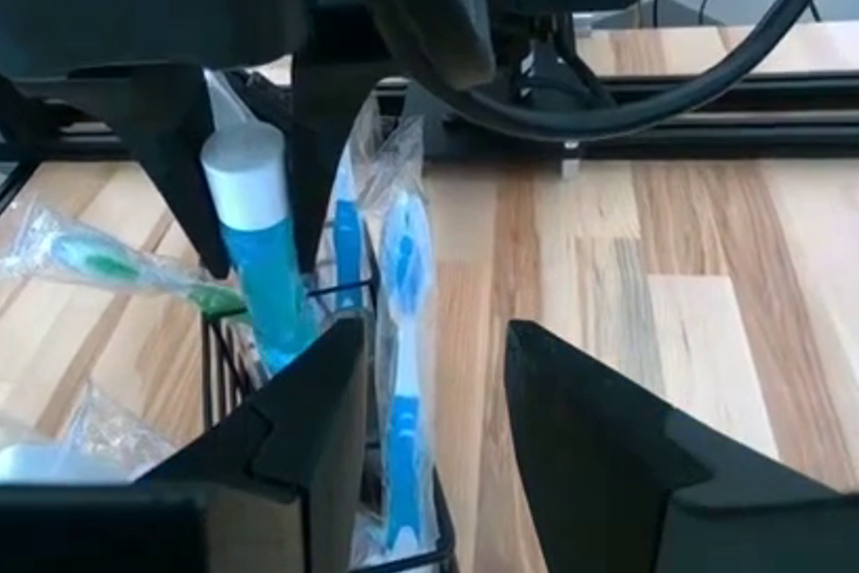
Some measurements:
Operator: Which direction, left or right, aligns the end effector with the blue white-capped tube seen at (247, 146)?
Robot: left
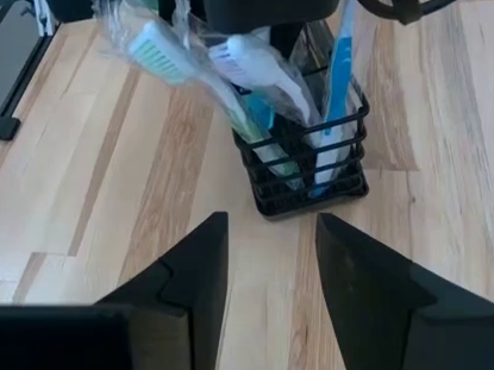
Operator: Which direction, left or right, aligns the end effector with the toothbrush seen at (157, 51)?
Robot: left
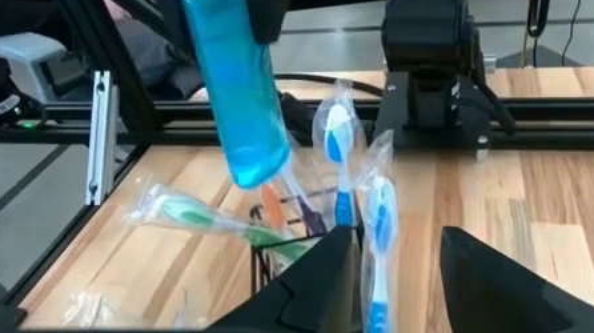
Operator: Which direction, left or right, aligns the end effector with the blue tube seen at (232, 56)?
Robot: left
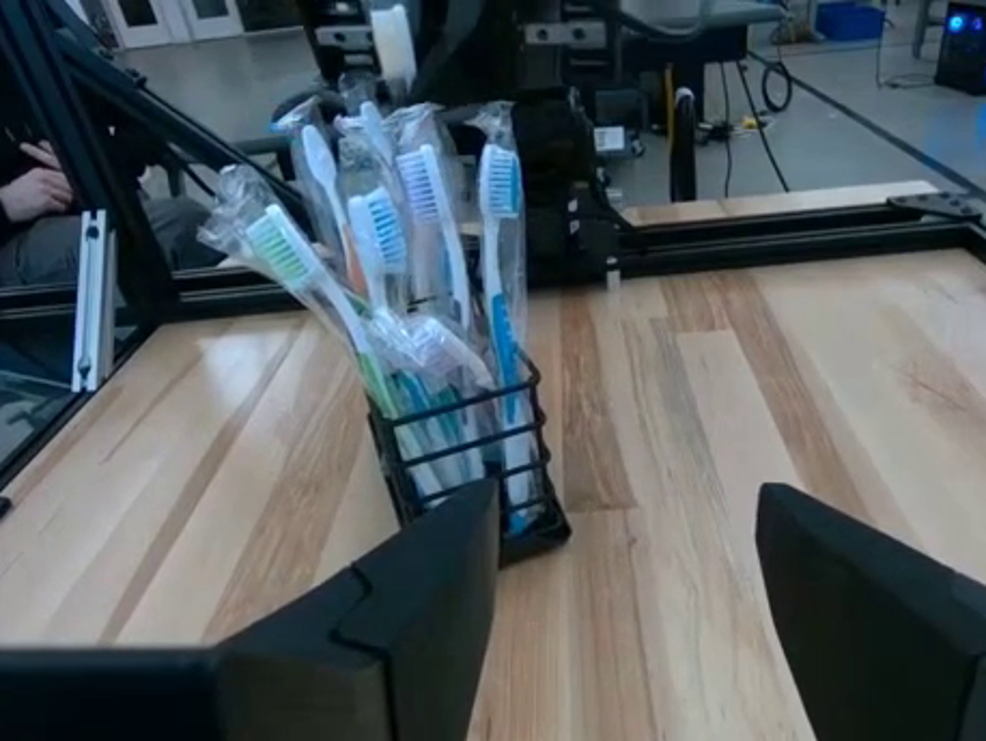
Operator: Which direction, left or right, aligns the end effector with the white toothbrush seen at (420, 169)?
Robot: left
